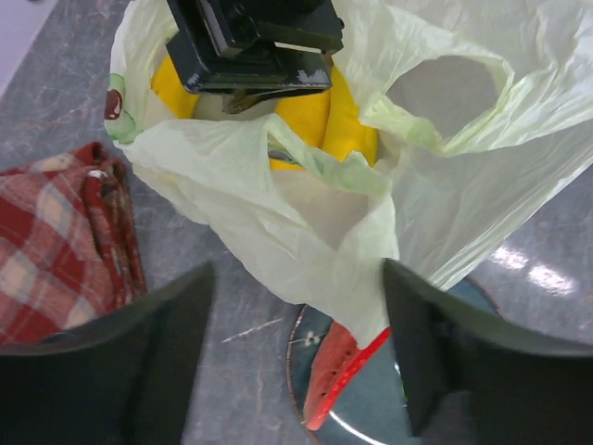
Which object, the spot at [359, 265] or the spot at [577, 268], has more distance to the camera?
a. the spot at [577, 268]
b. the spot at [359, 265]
a.

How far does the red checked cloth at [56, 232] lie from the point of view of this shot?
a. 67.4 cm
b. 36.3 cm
b.

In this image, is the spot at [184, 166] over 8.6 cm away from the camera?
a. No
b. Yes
b.

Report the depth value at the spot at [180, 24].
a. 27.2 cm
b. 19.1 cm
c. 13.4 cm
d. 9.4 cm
c.

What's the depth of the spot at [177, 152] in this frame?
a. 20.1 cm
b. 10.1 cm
a.

